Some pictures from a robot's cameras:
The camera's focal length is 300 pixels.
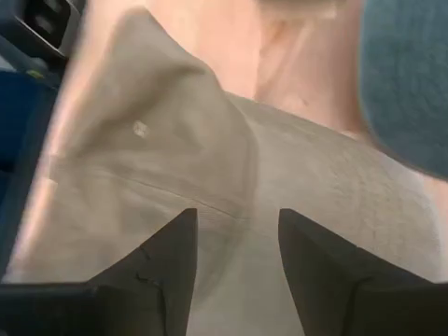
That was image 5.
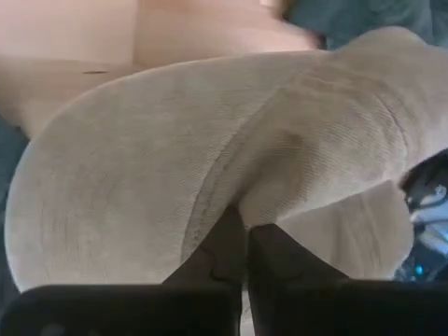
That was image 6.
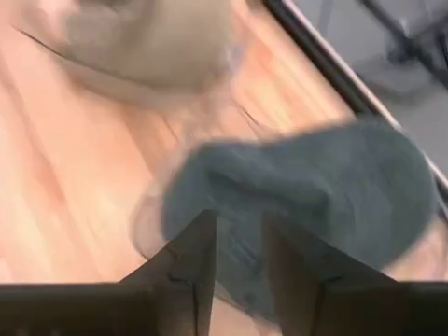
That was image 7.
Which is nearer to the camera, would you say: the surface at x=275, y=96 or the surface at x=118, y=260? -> The surface at x=118, y=260
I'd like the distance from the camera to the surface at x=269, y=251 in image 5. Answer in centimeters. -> About 16.8 cm
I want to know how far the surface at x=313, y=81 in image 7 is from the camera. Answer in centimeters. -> About 43.5 cm
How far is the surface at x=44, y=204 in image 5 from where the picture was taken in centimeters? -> About 20.6 cm
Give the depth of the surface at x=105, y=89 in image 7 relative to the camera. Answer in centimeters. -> About 41.7 cm
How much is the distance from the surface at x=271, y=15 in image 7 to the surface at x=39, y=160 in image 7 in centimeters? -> About 39.3 cm
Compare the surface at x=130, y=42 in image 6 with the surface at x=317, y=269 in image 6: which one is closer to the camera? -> The surface at x=317, y=269 in image 6
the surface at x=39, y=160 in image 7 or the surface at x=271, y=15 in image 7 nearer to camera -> The surface at x=39, y=160 in image 7
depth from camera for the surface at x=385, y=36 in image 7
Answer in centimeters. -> About 147.8 cm
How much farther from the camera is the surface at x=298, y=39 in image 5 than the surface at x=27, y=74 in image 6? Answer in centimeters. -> 5.0 cm
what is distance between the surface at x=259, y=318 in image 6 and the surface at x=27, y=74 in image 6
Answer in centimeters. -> About 16.1 cm
